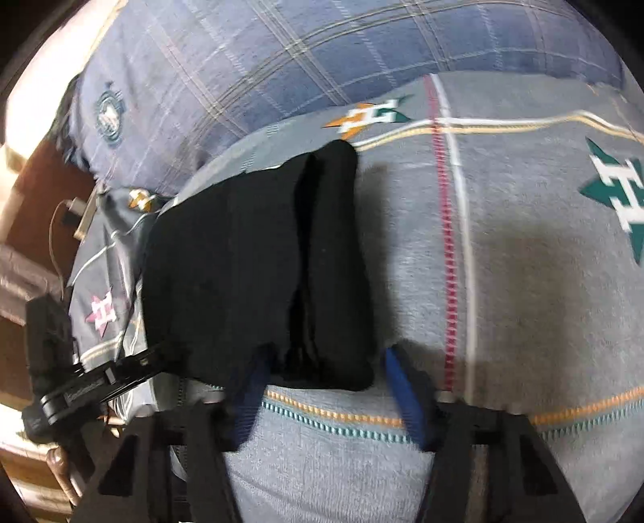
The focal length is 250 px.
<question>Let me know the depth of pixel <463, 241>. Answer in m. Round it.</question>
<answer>Looks like 0.12 metres.</answer>
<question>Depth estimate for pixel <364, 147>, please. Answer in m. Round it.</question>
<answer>Depth: 0.18 metres.</answer>
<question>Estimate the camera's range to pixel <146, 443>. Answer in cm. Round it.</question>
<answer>Roughly 5 centimetres.</answer>
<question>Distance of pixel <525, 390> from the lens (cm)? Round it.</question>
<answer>Roughly 8 centimetres from the viewpoint.</answer>
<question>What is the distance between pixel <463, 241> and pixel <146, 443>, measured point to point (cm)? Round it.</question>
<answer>Just about 16 centimetres.</answer>
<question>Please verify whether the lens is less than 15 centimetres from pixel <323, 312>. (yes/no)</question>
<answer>yes</answer>
